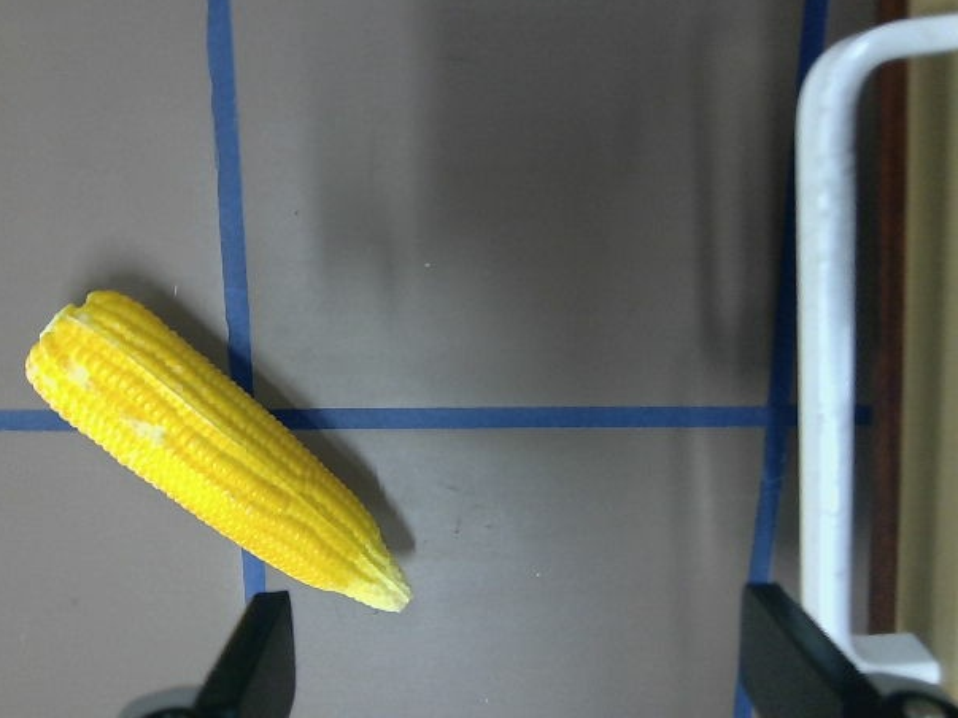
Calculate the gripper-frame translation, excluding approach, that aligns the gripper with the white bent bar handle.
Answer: Right: 0.07m, then up: 0.10m.
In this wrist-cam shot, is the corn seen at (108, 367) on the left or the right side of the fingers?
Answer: Left.
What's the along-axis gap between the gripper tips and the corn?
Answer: 0.12m.
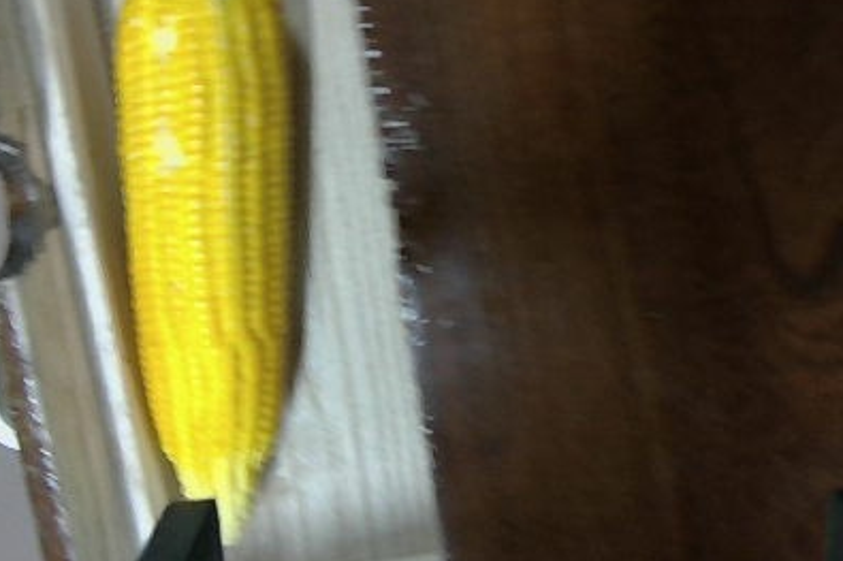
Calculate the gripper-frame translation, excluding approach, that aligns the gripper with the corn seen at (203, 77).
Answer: Left: 0.08m, then up: 0.07m.
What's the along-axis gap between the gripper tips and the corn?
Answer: 0.13m.
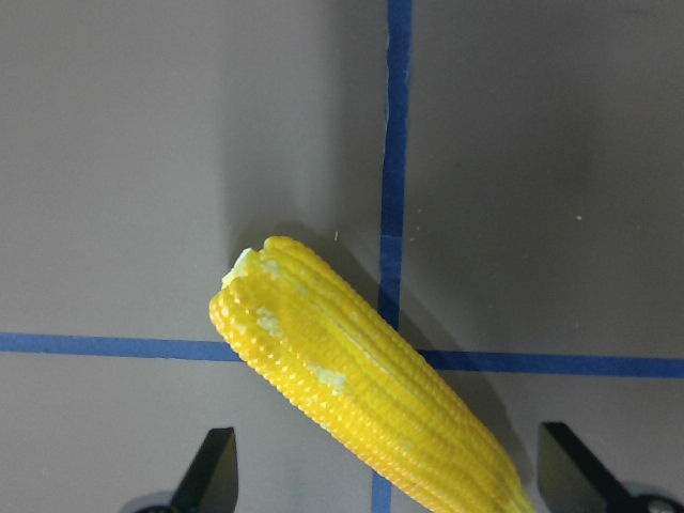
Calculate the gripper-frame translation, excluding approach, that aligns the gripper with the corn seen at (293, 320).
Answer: Left: 0.03m, then up: 0.03m.
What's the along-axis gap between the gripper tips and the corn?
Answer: 0.03m.
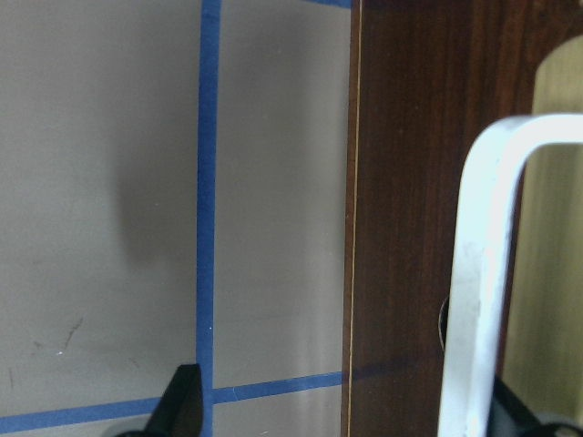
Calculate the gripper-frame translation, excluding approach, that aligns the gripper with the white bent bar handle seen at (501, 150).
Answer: Right: 0.04m, then up: 0.08m.
